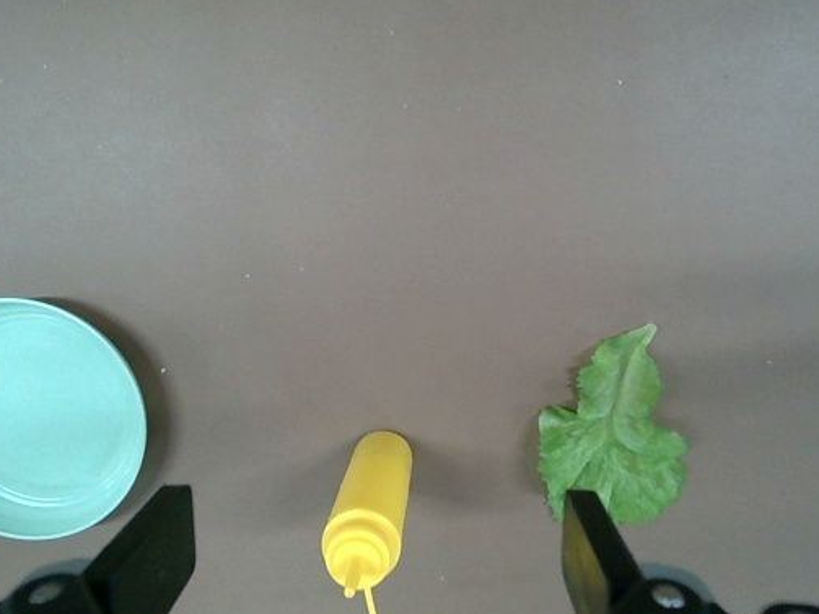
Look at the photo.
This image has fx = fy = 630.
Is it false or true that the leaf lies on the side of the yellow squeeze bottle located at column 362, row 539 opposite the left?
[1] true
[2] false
1

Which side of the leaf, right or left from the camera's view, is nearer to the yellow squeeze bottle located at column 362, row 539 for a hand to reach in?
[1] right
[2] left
2

